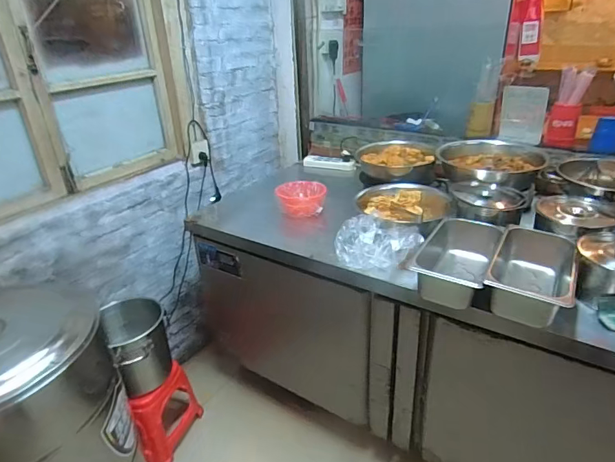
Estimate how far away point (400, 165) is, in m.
1.591
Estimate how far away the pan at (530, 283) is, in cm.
103.1
